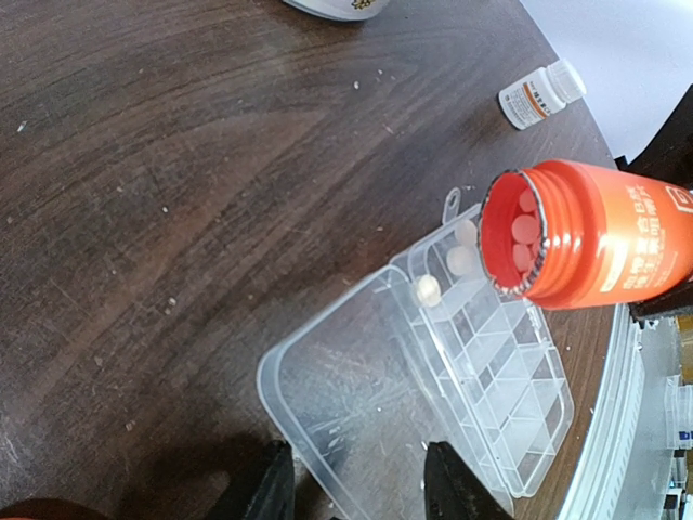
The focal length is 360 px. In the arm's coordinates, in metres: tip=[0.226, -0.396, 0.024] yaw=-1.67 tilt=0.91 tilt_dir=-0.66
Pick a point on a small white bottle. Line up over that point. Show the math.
Small white bottle: pixel (541, 94)
Where the gripper would land: (335, 452)
Gap right in the image ≈ 0.129 m
Gap up in the image ≈ 0.195 m
Image right, in the arm's axes = (cos(yaw), sin(yaw)) = (cos(-1.67), sin(-1.67)) = (-0.099, -0.995)
Image up, in the arm's axes = (-sin(yaw), cos(yaw)) = (0.995, -0.099)
Move = gap right × image right + gap up × image up = 0.129 × (-0.099, -0.995) + 0.195 × (0.995, -0.099) = (0.181, -0.148) m
Target = tip + move = (0.226, -0.396) + (0.181, -0.148) = (0.407, -0.544) m
Length of the move = √(0.181² + (-0.148)²) = 0.234 m
Lined up already (within 0.02 m)? 0.234 ≥ 0.02, so no
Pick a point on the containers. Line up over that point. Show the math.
Containers: pixel (509, 369)
Where the gripper would land: (335, 452)
Gap right in the image ≈ 0.092 m
Gap up in the image ≈ 0.026 m
Image right, in the arm's axes = (cos(yaw), sin(yaw)) = (cos(-1.67), sin(-1.67)) = (-0.099, -0.995)
Image up, in the arm's axes = (-sin(yaw), cos(yaw)) = (0.995, -0.099)
Move = gap right × image right + gap up × image up = 0.092 × (-0.099, -0.995) + 0.026 × (0.995, -0.099) = (0.017, -0.094) m
Target = tip + move = (0.226, -0.396) + (0.017, -0.094) = (0.243, -0.490) m
Length of the move = √(0.017² + (-0.094)²) = 0.096 m
Lined up already (within 0.02 m)? 0.096 ≥ 0.02, so no
